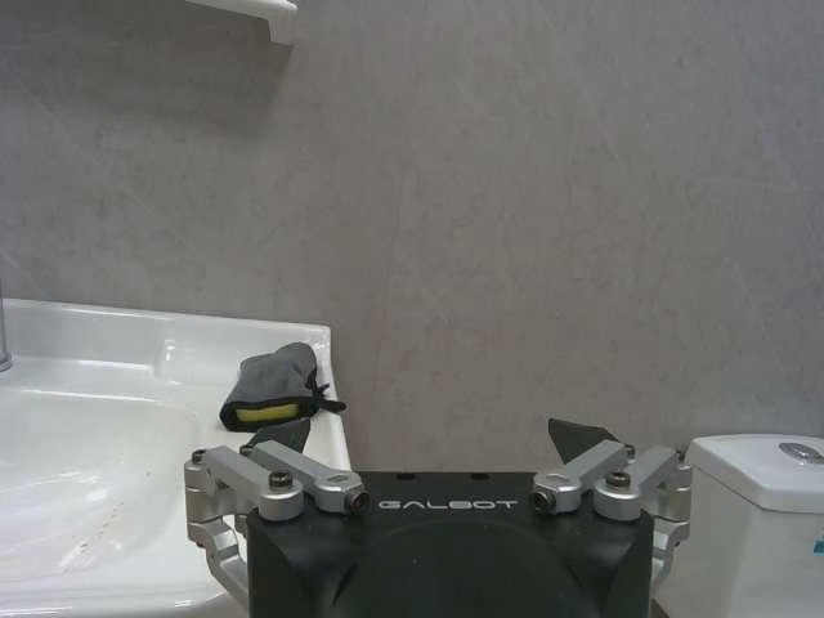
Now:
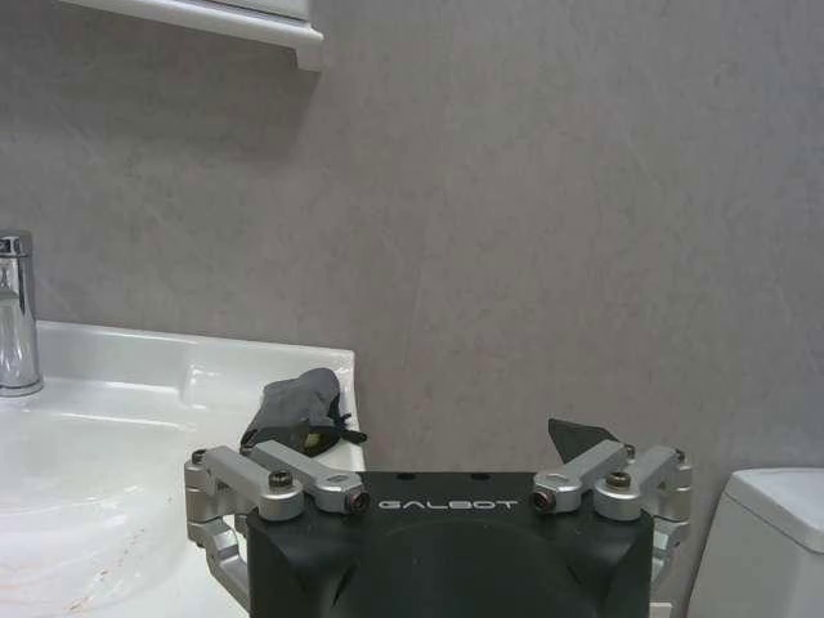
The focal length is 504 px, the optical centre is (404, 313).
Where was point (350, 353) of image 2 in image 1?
[326, 328]
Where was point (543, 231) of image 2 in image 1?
[515, 208]
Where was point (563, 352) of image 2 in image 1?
[534, 326]
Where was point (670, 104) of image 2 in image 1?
[636, 85]
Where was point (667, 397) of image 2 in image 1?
[632, 369]
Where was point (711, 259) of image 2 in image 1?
[674, 236]
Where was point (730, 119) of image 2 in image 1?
[693, 100]
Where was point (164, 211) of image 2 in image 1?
[134, 186]
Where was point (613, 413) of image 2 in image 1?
[581, 386]
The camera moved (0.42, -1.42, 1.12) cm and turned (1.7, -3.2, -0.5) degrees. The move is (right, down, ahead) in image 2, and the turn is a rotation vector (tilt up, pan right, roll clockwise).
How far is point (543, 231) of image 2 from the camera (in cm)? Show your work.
In image 1: (515, 208)
Lens distortion: small
With the camera's turn undone = (515, 208) rotated by (-1.7, 3.2, 0.5) degrees = (545, 223)
Shift in y = 223 − 231 = -8 px, too small to triangulate
Depth by eye ≈ 73.7 cm
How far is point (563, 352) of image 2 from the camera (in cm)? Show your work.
In image 1: (534, 326)
Lens distortion: small
With the camera's turn undone = (534, 326) rotated by (-1.7, 3.2, 0.5) degrees = (564, 343)
Shift in y = 343 − 352 = -9 px, too small to triangulate
Depth by eye ≈ 78.9 cm
